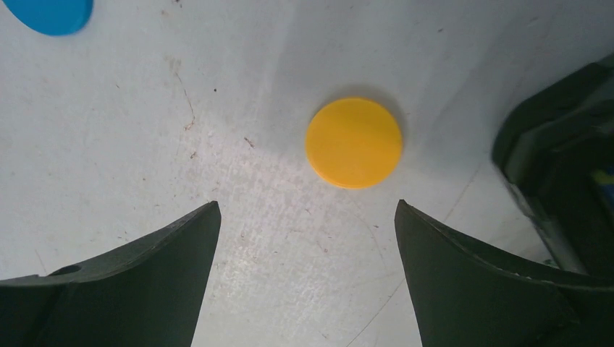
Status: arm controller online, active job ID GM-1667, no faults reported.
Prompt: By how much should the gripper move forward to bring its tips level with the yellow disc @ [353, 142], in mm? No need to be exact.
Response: 34 mm

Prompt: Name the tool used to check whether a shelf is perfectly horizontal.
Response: A spirit level

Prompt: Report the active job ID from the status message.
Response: The active job ID is GM-1667.

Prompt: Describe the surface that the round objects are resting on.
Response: A pale, scuffed flat surface

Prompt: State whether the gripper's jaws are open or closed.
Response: The gripper's jaws are open.

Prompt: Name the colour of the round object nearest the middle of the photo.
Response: The round object is yellow-orange.

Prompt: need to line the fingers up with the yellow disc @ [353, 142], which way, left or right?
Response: right

